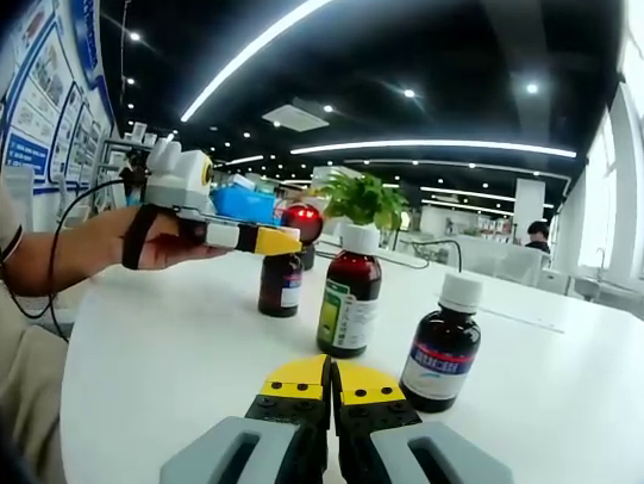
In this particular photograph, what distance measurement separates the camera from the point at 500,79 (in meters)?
1.869

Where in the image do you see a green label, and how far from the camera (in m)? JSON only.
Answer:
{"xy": [350, 292], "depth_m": 0.197}

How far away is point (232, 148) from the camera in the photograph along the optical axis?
17.942ft

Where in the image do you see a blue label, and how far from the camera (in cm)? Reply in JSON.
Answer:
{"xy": [441, 355], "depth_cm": 13.2}

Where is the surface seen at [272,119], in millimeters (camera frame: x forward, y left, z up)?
(4179, 949, 2232)

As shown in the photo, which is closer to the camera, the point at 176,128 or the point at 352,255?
the point at 352,255

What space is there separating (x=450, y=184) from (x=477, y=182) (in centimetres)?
64.2

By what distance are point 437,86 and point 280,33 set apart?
6.497ft

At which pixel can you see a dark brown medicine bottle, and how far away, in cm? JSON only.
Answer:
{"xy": [281, 285], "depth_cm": 27.1}

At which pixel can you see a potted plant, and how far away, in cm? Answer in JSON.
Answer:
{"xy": [362, 198], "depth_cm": 91.2}

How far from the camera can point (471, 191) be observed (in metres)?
4.429

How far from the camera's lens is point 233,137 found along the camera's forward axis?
5.277 metres

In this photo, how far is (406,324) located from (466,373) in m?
0.179

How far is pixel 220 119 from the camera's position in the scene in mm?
4476

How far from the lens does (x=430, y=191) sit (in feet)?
15.452

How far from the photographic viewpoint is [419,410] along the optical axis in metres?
0.136

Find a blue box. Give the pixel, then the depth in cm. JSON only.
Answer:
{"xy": [243, 204], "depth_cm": 26.4}

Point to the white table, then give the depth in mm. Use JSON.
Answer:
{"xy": [162, 361], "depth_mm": 145}

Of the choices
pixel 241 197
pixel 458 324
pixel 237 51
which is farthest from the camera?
pixel 237 51

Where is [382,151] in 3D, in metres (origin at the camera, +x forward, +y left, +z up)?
(4.696, -1.198, 1.800)

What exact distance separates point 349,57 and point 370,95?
0.804m

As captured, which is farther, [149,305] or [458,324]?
[149,305]

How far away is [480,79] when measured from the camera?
2031mm
